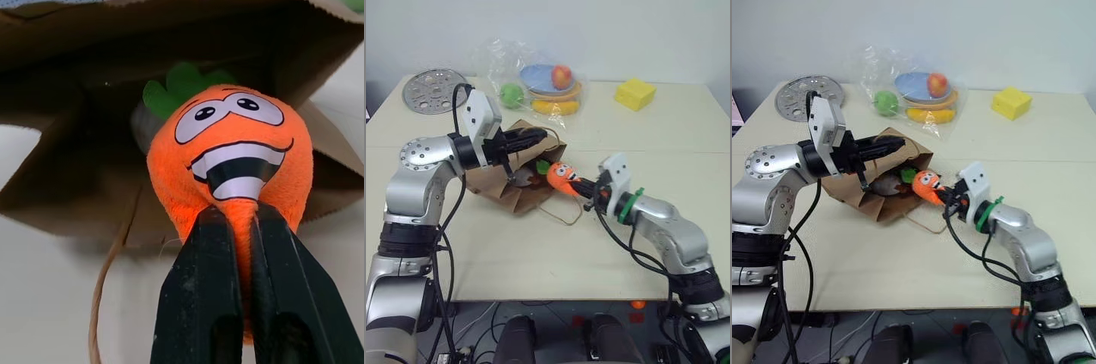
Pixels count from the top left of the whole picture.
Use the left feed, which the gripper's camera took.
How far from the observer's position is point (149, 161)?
5.07 inches

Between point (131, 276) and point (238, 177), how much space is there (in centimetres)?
13.5

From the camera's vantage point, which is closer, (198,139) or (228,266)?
(228,266)

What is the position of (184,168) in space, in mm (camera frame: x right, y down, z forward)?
(1, -4, 109)

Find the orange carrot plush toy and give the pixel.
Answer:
(226, 155)

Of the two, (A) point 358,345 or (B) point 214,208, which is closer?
(A) point 358,345

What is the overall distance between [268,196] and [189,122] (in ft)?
0.124

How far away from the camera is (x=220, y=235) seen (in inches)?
2.91

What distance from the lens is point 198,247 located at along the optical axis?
2.80 inches

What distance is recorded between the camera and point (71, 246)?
0.760 ft

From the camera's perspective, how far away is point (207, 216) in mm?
84

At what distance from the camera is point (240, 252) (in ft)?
0.253

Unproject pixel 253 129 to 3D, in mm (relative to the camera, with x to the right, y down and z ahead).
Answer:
(23, -16, 105)

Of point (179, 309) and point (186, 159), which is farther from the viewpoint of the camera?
point (186, 159)

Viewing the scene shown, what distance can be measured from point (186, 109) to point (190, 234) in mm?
61

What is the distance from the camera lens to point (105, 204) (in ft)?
0.658

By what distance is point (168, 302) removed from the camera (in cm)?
6.3
